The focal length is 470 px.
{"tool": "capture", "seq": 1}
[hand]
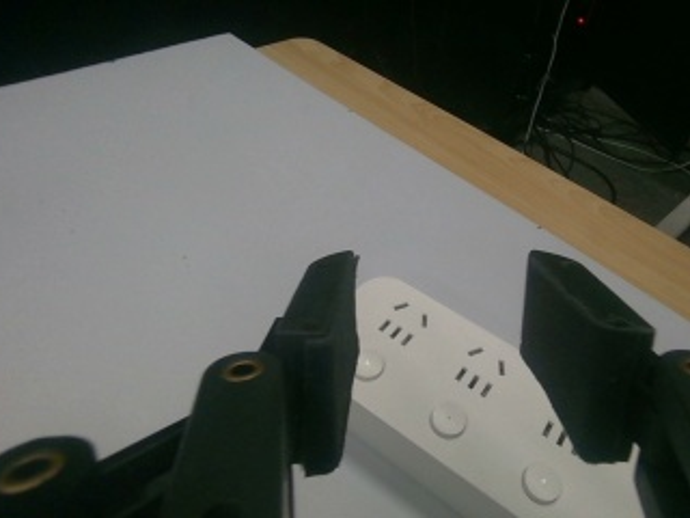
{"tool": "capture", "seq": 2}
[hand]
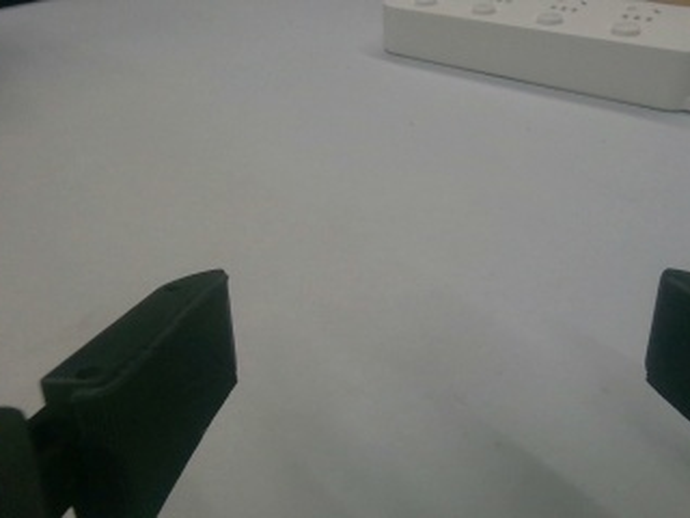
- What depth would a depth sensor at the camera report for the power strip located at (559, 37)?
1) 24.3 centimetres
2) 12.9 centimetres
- 1) 24.3 centimetres
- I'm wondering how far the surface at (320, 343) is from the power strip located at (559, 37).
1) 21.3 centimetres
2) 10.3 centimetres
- 1) 21.3 centimetres
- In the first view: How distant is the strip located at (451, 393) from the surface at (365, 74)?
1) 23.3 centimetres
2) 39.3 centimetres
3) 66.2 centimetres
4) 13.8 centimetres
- 2) 39.3 centimetres
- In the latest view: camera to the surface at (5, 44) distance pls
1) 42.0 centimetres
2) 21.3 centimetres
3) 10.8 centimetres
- 1) 42.0 centimetres
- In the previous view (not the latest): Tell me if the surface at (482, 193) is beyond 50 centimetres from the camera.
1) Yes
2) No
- 2) No
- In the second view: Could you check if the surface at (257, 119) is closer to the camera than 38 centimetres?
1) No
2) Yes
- 2) Yes
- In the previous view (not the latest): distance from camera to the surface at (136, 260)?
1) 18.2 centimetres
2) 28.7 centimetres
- 2) 28.7 centimetres
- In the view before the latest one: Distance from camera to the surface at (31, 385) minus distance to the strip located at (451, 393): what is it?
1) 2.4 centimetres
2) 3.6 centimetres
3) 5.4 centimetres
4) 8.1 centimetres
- 2) 3.6 centimetres
